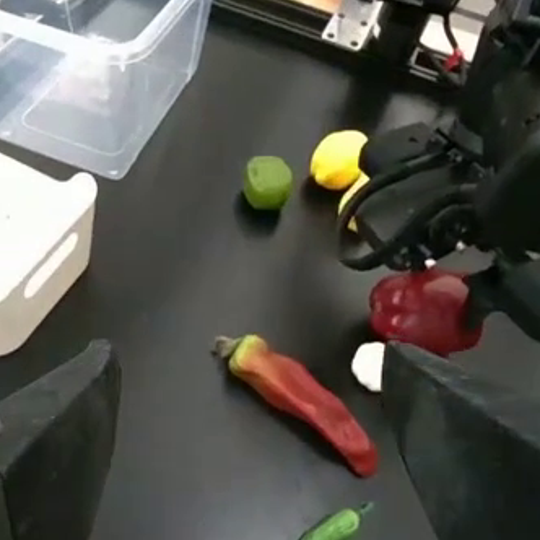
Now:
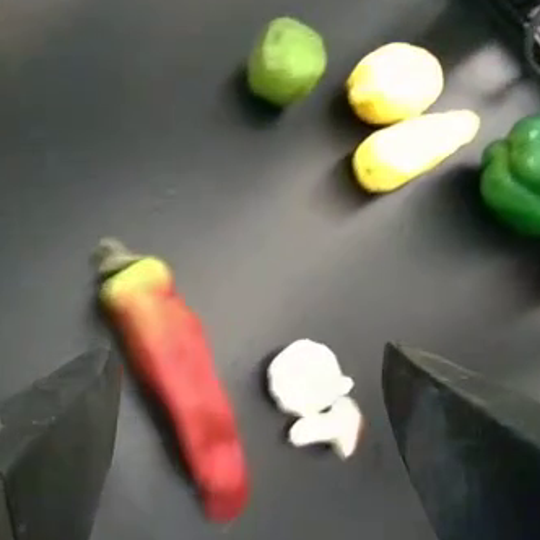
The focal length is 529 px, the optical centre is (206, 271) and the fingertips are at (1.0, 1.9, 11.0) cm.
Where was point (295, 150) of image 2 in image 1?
[298, 229]
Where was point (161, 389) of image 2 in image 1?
[291, 409]
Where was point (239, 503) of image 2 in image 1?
[374, 458]
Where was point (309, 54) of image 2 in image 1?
[279, 172]
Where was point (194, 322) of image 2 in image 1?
[293, 361]
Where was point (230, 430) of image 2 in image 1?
[345, 414]
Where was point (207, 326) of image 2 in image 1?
[302, 359]
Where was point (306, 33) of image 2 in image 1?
[271, 160]
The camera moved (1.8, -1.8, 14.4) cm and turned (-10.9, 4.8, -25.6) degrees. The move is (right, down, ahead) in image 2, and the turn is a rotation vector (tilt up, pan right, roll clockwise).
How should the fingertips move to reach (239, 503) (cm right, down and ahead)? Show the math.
In image 1: (374, 458)
Lens distortion: small
With the camera's turn undone = (374, 458) rotated by (10.9, -4.8, 25.6) degrees = (251, 392)
Shift in y = 392 - 503 = -111 px
Pixels from centre = 392 - 271 = 121 px
Depth = (focal length * move down - pixels from centre * move ahead) / shift = (529 * (-1.8) - 121 * 14.4) / (-111) = (-952.2 - 1742.4) / (-111) = -2694.6 / (-111) = 24.3 cm
Right of the camera = (x - centre x) * depth / focal length = (239 - 206) * 24.3 / 529 = 1.5 cm
Down from the camera = (y - centre y) * depth / focal length = (503 - 271) * 24.3 / 529 = 10.7 cm
Offset = (right, down, depth) - fingertips = (1.5, 10.7, 24.3) - (1.0, 1.9, 11.0) = (0.5, 8.8, 13.3) cm
Between the fingers? no
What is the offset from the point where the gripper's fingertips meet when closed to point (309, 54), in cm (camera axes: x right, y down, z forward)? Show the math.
In image 1: (279, 172)
Lens distortion: small
With the camera's turn undone = (279, 172) rotated by (10.9, -4.8, 25.6) degrees = (298, 102)
Shift in y = 102 - 54 = 48 px
Pixels from centre = 102 - 271 = -169 px
Depth = (focal length * move down - pixels from centre * move ahead) / shift = (529 * (-1.8) - (-169) * 14.4) / 48 = (-952.2 - (-2433.6)) / 48 = 1481.4 / 48 = 30.9 cm
Right of the camera ~ 6.1 cm
Down from the camera ~ -12.8 cm
Offset = (right, down, depth) - fingertips = (6.1, -12.8, 30.9) - (1.0, 1.9, 11.0) = (5.1, -14.7, 19.9) cm
Between the fingers? no
